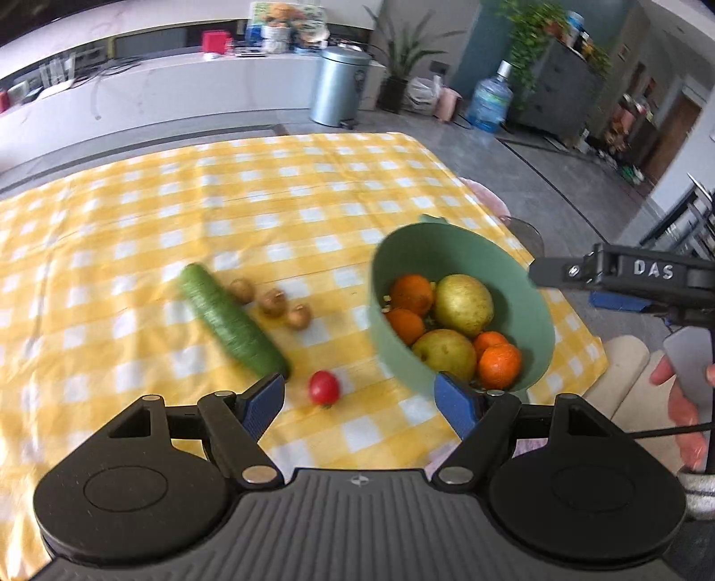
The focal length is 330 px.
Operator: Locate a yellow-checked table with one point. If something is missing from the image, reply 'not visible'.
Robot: column 178, row 214
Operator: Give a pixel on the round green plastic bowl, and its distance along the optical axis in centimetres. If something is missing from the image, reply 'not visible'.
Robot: column 464, row 267, 37.4cm
